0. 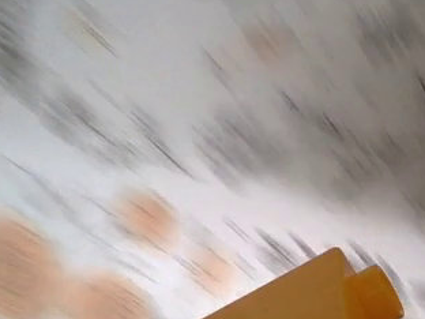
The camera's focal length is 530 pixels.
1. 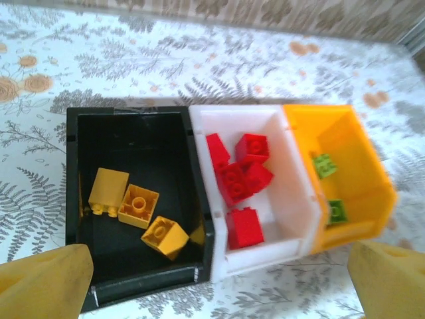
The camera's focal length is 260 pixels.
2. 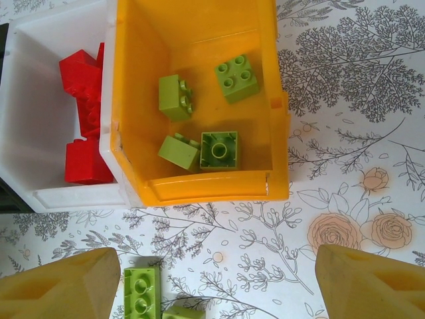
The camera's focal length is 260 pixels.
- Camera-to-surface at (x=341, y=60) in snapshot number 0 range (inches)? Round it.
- 6 in
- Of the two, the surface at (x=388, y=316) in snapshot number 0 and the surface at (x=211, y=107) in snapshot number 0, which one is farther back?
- the surface at (x=211, y=107) in snapshot number 0
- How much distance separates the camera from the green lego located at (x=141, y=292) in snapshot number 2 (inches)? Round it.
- 9 in
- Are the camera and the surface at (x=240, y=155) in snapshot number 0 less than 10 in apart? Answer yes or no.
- yes
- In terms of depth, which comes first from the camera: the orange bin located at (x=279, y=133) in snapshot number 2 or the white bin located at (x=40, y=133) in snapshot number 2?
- the orange bin
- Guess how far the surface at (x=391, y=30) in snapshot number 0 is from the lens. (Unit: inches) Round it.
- 6 in
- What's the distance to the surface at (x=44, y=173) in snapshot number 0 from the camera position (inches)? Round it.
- 8 in
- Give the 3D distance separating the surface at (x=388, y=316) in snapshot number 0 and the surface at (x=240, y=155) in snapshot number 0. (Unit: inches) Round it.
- 4 in
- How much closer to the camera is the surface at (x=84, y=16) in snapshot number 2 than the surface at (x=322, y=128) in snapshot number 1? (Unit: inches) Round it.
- 6 in
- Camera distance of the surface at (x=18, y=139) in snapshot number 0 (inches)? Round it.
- 8 in
